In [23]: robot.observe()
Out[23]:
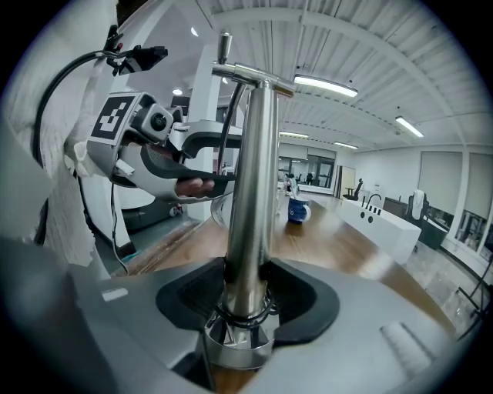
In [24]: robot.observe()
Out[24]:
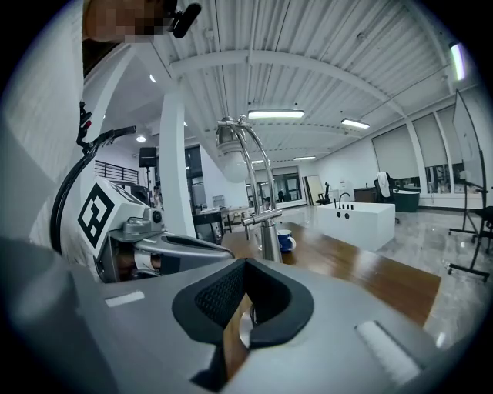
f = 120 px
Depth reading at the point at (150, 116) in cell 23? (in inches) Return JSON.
{"answer_in": 3.2}
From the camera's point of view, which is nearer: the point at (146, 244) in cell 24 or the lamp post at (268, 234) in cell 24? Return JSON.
{"answer": "point at (146, 244) in cell 24"}
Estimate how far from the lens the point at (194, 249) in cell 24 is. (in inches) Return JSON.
{"answer_in": 4.2}
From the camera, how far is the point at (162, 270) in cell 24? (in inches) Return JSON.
{"answer_in": 3.4}
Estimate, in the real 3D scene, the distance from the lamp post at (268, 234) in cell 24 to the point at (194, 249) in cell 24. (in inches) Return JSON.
{"answer_in": 3.4}
